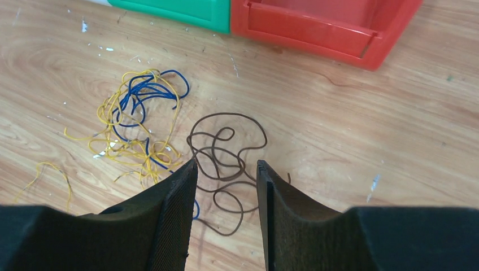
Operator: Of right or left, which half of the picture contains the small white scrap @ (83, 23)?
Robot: left
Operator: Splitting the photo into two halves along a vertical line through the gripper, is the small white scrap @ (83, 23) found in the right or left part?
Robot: left
